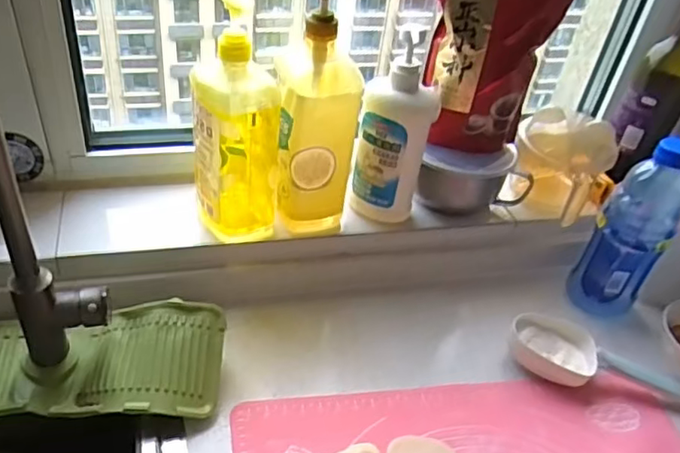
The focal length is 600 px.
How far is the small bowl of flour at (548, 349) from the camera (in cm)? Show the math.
Edge pixels: (509, 349), (597, 349)
Physical size ≈ 10.5 cm
Size in pixels = 597 - 509 = 88 px
Depth = focal length × physical size / size in pixels = 600 × 10.5 / 88 = 71.6 cm
